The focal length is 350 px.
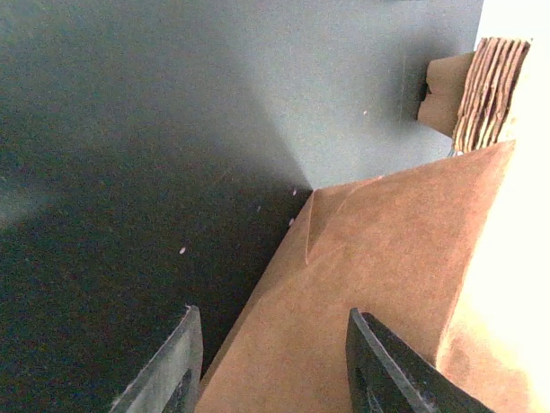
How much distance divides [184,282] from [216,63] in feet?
0.27

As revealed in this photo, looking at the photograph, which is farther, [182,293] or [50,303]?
[182,293]

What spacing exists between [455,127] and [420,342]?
0.29 metres

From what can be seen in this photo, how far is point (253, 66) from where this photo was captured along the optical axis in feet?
0.44

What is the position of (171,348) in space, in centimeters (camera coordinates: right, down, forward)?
(-2.1, 2.9, 7.0)

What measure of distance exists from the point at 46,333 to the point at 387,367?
0.297ft

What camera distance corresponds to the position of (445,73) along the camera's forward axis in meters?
0.33

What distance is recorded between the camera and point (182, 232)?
5.08 inches

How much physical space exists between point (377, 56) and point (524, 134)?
0.17 meters

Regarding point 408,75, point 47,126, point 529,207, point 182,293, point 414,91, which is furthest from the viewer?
point 414,91

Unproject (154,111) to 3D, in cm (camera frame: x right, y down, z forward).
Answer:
(-3.6, -2.8, 10.5)

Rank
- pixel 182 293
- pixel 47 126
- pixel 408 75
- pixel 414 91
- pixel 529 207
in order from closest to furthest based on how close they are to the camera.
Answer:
1. pixel 47 126
2. pixel 529 207
3. pixel 182 293
4. pixel 408 75
5. pixel 414 91

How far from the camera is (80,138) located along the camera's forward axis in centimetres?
8.9

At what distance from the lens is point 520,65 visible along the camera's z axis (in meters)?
0.29

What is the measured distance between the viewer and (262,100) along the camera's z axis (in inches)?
5.73

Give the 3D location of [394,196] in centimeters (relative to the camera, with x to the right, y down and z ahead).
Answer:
(4.9, -0.4, 14.6)

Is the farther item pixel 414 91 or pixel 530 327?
pixel 414 91

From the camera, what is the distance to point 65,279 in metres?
0.10

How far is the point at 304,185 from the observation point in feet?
0.65

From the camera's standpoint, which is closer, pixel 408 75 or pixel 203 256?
pixel 203 256

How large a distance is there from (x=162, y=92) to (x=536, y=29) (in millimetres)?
642

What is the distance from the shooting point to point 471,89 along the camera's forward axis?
0.31 metres

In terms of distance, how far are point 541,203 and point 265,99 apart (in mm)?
103
